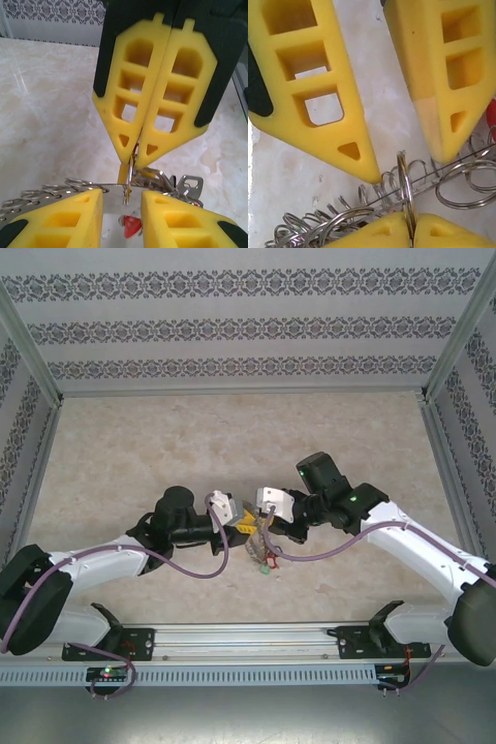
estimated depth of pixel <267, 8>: 3.1 inches
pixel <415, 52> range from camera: 3.9 inches
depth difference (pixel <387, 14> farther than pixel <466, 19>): 1.4 inches
